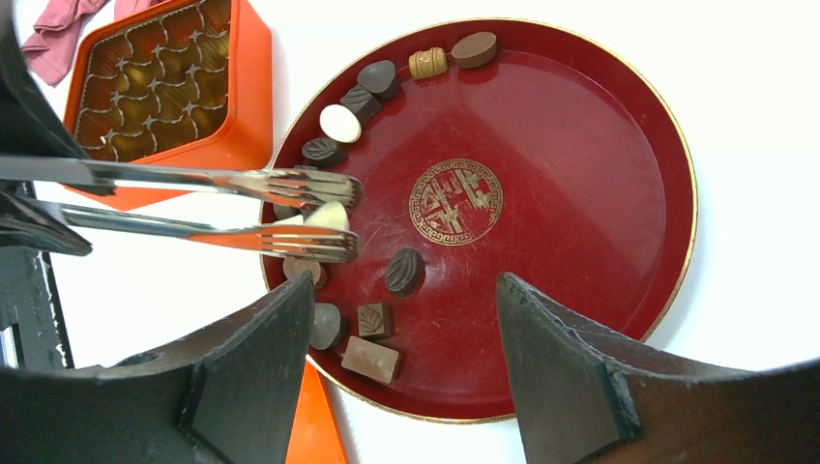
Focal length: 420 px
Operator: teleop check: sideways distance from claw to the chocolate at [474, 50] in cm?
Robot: right: 5.4
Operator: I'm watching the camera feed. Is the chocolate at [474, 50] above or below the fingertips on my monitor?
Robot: Above
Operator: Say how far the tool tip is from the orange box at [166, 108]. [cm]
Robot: 35.2
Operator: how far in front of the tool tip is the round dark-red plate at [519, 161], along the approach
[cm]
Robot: 15.3
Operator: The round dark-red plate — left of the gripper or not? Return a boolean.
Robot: False
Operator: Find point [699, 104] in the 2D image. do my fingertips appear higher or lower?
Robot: Lower
